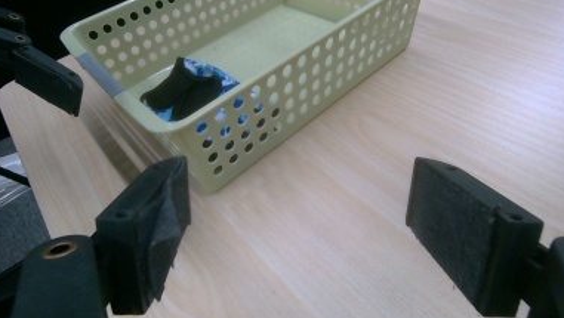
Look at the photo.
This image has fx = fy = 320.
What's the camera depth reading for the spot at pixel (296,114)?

10.4 inches.

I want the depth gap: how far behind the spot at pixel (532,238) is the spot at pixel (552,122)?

7.6 inches.

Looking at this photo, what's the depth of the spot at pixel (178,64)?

11.8 inches.

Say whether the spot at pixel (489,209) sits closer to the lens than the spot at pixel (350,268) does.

Yes.

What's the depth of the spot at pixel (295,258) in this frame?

8.3 inches.

